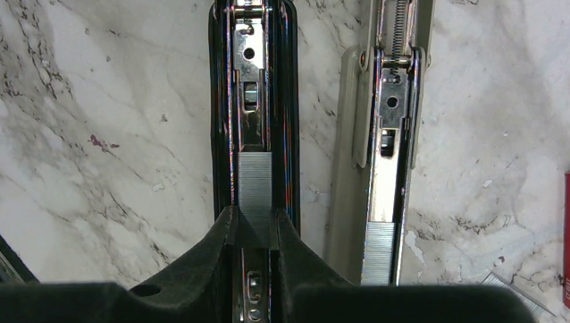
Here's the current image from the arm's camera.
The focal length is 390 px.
<question>Any idea how far the surface at (205, 152) is from the surface at (439, 258)? Give it in centimetres.</question>
<answer>approx. 12.4 centimeters</answer>
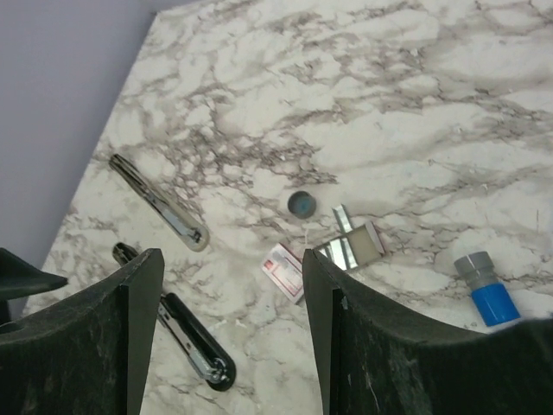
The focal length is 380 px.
<question>Any idea how far the surface at (105, 263) is from the surface at (356, 171)? Give it in centimetres.</question>
<answer>approx. 44.1 centimeters</answer>
